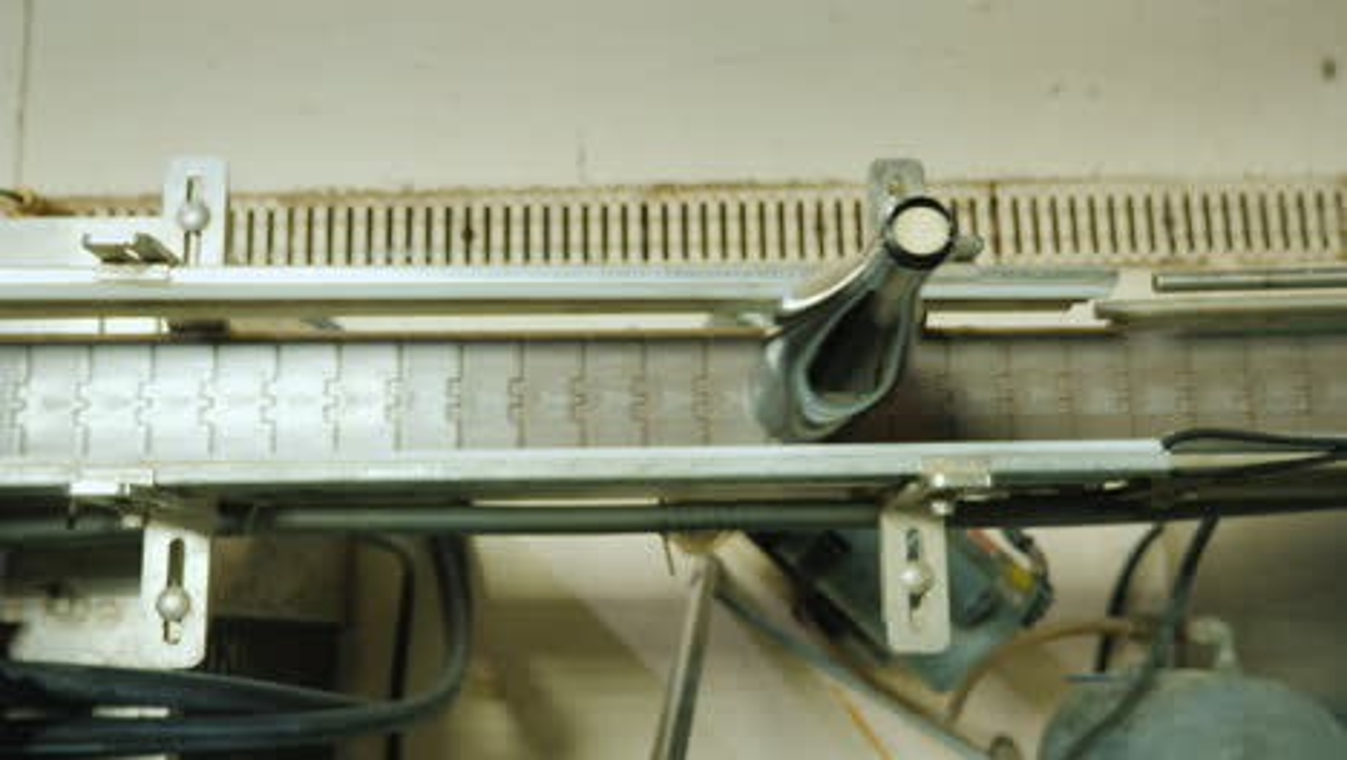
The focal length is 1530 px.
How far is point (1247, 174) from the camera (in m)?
1.269
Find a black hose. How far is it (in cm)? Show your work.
Pixel: (574, 516)
Edges: (251, 522), (879, 510)
Apparent span = √((879 - 251)² + (522 - 510)²) = 628 px
True span ≈ 39.2 cm
Distance from the camera = focal length × true span / apparent span = 1530 × 39.2 / 628 = 95.5 cm
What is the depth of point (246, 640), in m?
1.053
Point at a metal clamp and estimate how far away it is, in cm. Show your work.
Pixel: (922, 551)
Edges: (902, 649), (942, 459)
Apparent span = √((942 - 902)² + (649 - 459)²) = 194 px
True span ≈ 11.2 cm
Distance from the camera = focal length × true span / apparent span = 1530 × 11.2 / 194 = 88.3 cm
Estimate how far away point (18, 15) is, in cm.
130.4
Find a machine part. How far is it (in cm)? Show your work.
Pixel: (859, 597)
Edges: (755, 539), (1034, 620)
Apparent span = √((1034 - 755)² + (620 - 539)²) = 291 px
True span ≈ 21.3 cm
Distance from the camera = focal length × true span / apparent span = 1530 × 21.3 / 291 = 112.0 cm
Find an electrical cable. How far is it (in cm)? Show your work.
Pixel: (1023, 646)
Edges: (945, 706), (1129, 620)
Apparent span = √((1129 - 945)² + (706 - 620)²) = 203 px
True span ≈ 15.6 cm
Distance from the camera = focal length × true span / apparent span = 1530 × 15.6 / 203 = 117.6 cm
